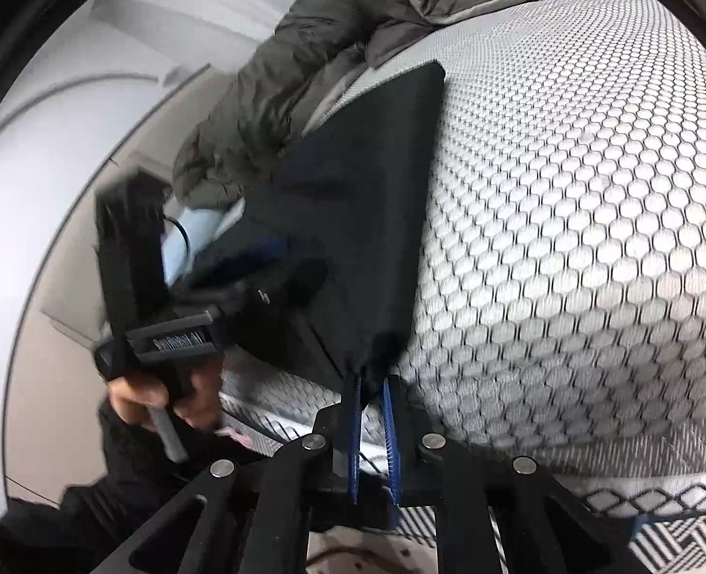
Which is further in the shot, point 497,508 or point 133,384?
point 133,384

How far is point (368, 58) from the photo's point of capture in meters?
0.56

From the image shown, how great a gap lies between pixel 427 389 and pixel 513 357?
4.1 centimetres

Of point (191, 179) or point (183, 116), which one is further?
point (183, 116)

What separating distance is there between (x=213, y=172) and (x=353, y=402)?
3.188ft

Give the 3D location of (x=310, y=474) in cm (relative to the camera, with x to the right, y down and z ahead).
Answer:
(-1.2, 4.9, 6.5)

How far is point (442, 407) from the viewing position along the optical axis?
114 mm

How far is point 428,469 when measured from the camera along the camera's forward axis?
6.4 cm

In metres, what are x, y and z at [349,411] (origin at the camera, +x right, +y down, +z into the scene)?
(-0.001, 0.042, 0.093)

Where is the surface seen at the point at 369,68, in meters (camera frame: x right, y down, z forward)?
(0.036, -0.574, 0.603)

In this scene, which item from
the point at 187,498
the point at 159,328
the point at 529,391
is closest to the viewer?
the point at 187,498

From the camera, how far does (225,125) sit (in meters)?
0.72

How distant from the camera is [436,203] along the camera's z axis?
16.2cm

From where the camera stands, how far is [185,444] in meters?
0.16

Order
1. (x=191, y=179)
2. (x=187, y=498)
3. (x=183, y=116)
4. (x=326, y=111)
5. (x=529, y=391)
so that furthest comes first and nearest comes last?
1. (x=183, y=116)
2. (x=191, y=179)
3. (x=326, y=111)
4. (x=529, y=391)
5. (x=187, y=498)

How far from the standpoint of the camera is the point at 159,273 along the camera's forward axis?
0.16 meters

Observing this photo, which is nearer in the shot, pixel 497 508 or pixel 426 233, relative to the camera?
pixel 497 508

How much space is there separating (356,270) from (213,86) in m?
2.10

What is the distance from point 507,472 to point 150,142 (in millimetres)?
1770

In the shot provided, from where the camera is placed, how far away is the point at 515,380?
0.316 feet

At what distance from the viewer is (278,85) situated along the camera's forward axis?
649mm

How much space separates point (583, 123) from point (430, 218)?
118mm

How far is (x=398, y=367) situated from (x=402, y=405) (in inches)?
1.64
